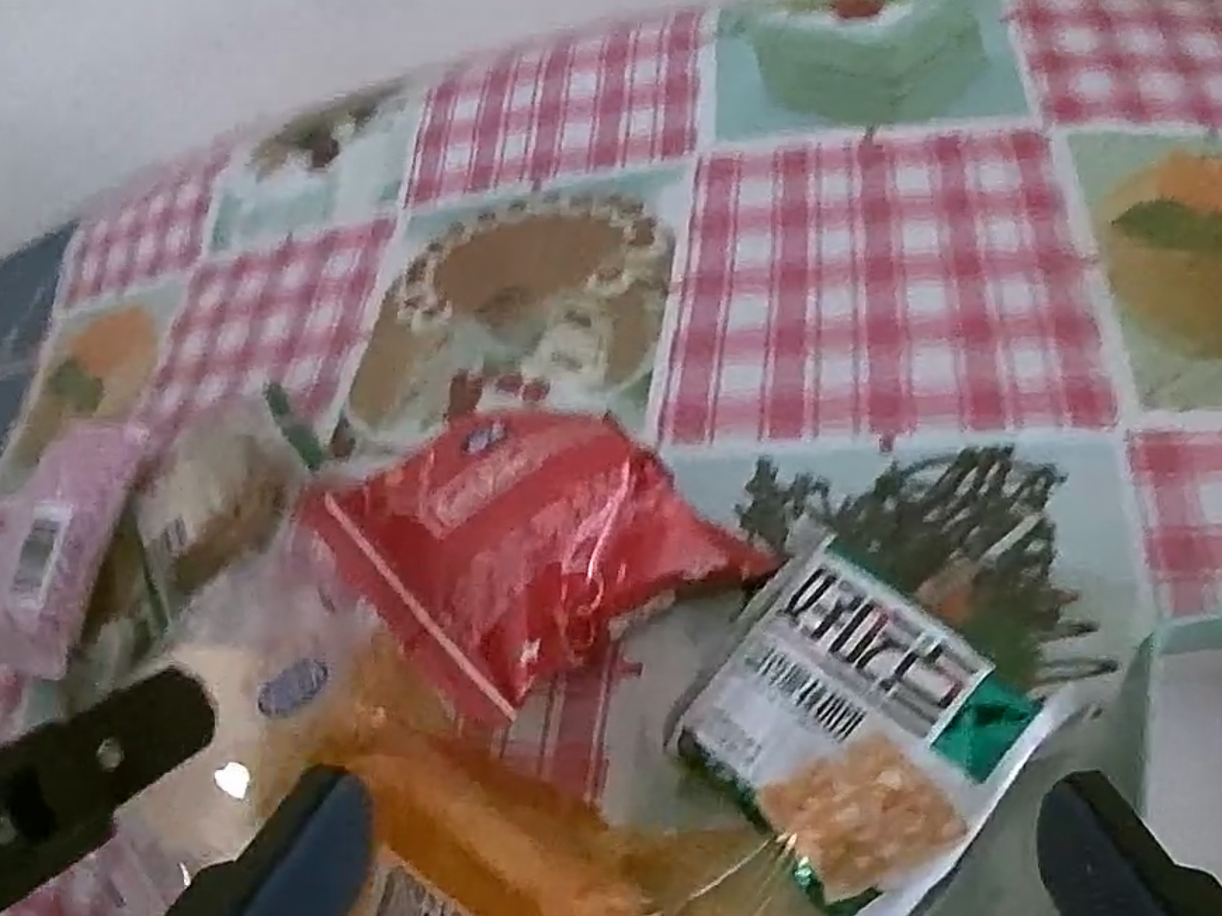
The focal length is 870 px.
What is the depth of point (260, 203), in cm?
33.9
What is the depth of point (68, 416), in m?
0.332
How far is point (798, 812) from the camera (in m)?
0.148
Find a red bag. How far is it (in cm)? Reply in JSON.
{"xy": [507, 547], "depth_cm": 16.6}
